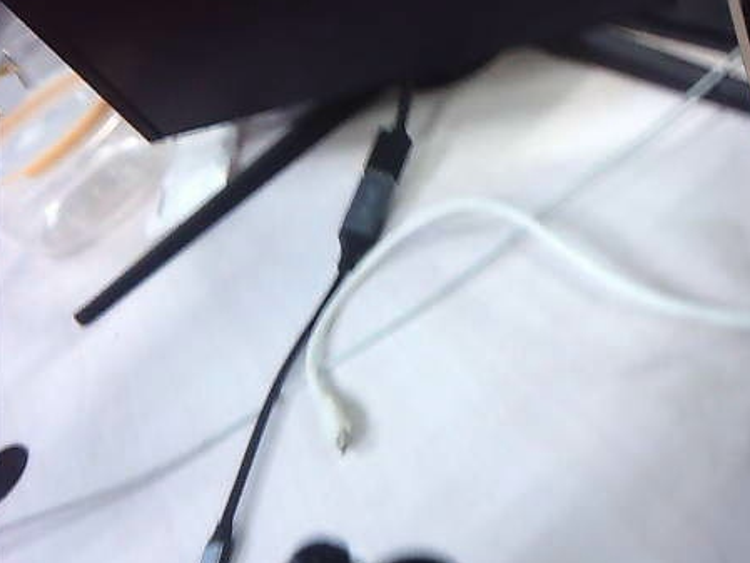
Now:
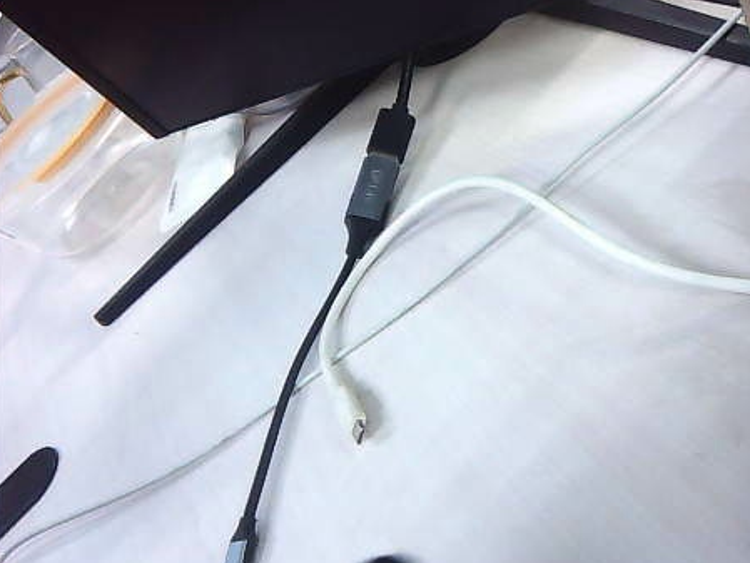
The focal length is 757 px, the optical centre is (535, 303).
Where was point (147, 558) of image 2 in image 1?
[118, 560]
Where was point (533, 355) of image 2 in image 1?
[519, 374]
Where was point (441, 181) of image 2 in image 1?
[435, 202]
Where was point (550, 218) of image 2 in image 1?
[541, 243]
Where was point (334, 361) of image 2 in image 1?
[321, 372]
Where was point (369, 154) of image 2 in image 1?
[367, 172]
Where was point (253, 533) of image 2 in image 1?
[229, 538]
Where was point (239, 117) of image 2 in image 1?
[233, 129]
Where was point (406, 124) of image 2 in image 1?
[404, 145]
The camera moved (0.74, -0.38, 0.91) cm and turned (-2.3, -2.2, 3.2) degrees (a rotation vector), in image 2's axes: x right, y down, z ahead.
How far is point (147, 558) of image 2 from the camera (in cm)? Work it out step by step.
Match in image 1: (118, 560)
Lens distortion: small
Corrected for the turn = (118, 560) rotated by (2.3, 2.2, -3.2) degrees = (174, 543)
Shift in x = 174 − 147 = 27 px
Pixels from centre = 174 − 535 = -361 px
Depth = (focal length × move right − pixels from centre × move ahead) / shift = (757 × 0.74 − (-361) × 0.91) / 27 = (560.18 − (-328.51)) / 27 = 888.69 / 27 = 32.9 cm
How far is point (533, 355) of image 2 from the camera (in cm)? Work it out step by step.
Match in image 1: (519, 374)
Lens distortion: small
Corrected for the turn = (519, 374) rotated by (2.3, 2.2, -3.2) degrees = (551, 343)
Shift in x = 551 − 533 = 18 px
Pixels from centre = 551 − 535 = 16 px
Depth = (focal length × move right − pixels from centre × move ahead) / shift = (757 × 0.74 − 16 × 0.91) / 18 = (560.18 − 14.56) / 18 = 545.62 / 18 = 30.3 cm
